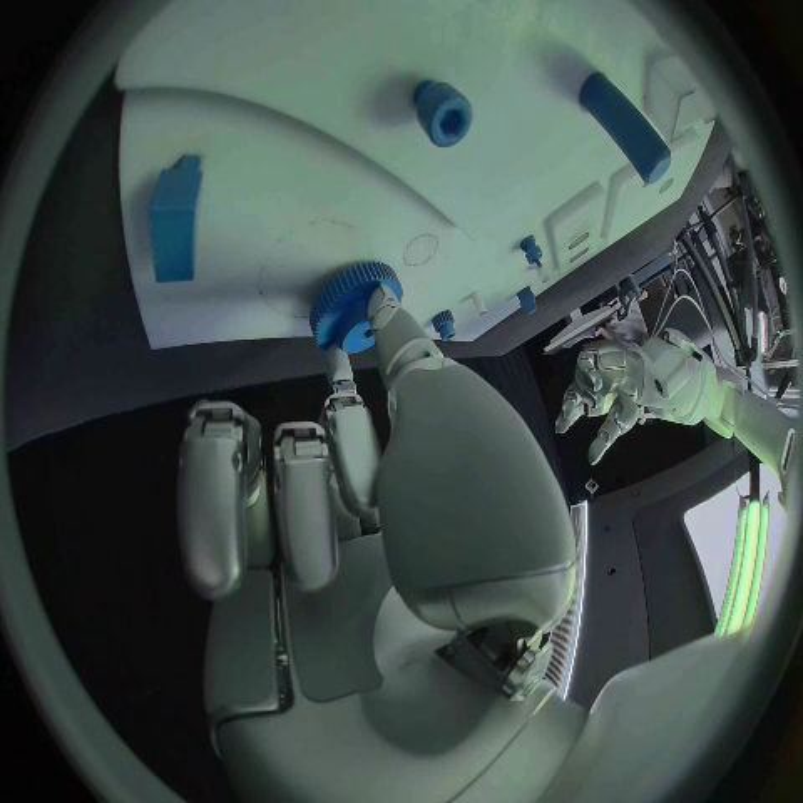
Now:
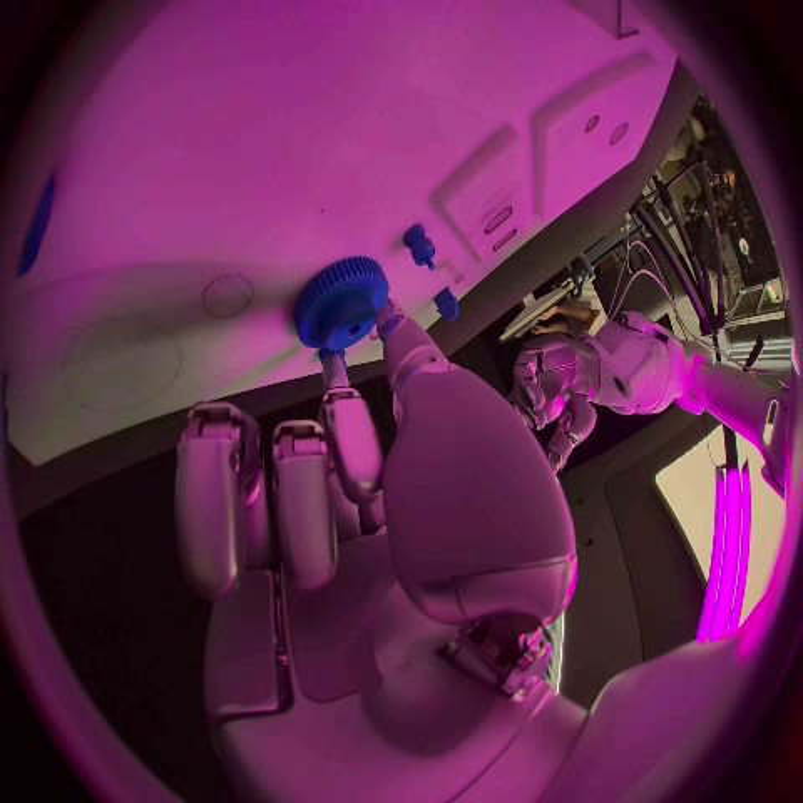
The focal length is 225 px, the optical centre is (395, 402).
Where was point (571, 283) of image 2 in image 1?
[618, 303]
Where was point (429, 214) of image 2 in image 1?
[540, 230]
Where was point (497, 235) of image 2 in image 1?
[575, 251]
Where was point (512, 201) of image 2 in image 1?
[590, 229]
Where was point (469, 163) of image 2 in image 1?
[572, 202]
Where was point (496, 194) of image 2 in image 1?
[582, 224]
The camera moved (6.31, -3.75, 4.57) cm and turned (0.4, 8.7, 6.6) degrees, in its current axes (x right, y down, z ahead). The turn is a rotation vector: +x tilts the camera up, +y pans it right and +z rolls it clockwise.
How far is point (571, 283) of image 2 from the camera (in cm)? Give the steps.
Same point in image 1: (618, 303)
Lens distortion: too large to triangulate
Depth ≈ 112.6 cm
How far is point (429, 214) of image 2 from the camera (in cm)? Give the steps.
Same point in image 1: (540, 230)
Lens distortion: too large to triangulate
Depth ≈ 11.1 cm
